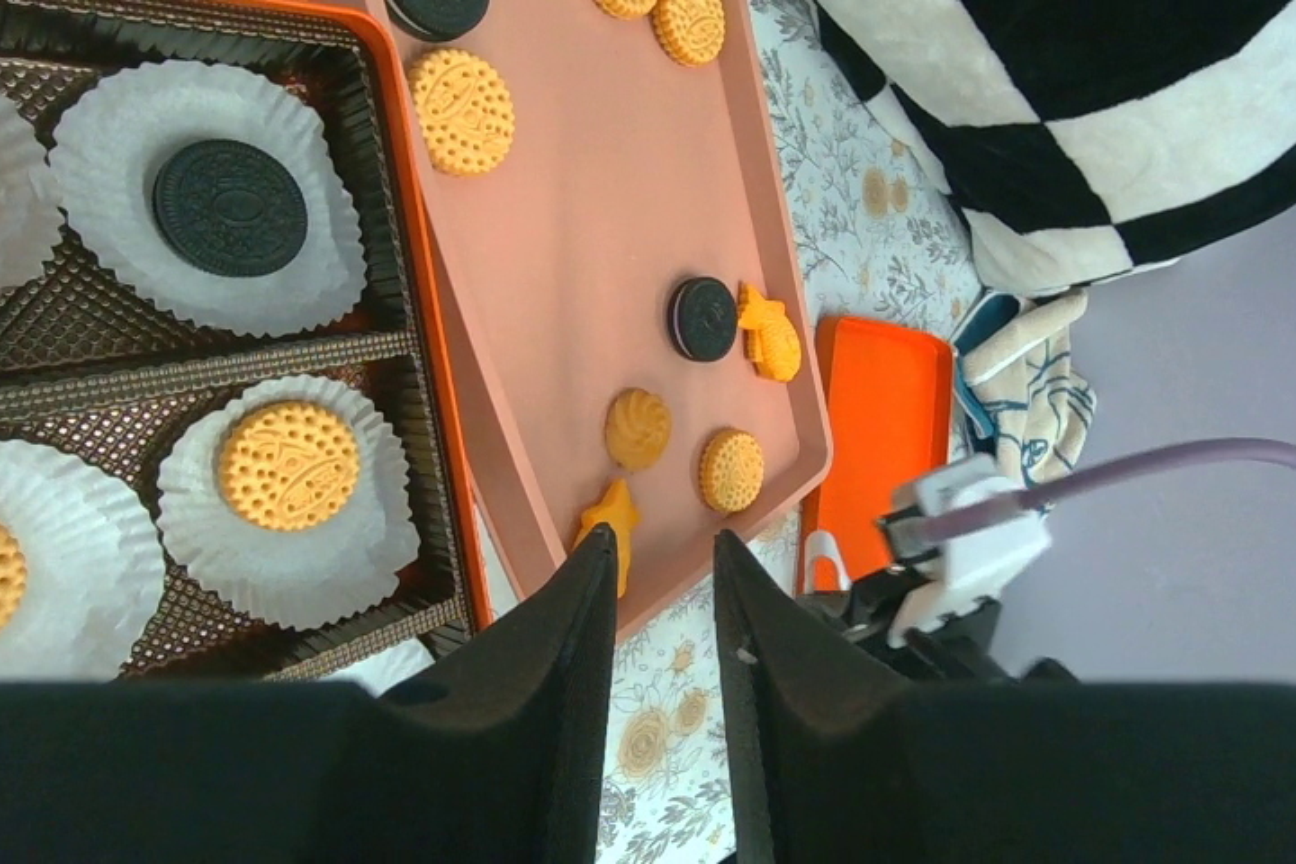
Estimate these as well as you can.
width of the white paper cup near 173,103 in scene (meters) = 0.081
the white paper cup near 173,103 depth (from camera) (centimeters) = 24.8
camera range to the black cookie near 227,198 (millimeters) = 258
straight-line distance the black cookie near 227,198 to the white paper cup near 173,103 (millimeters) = 32
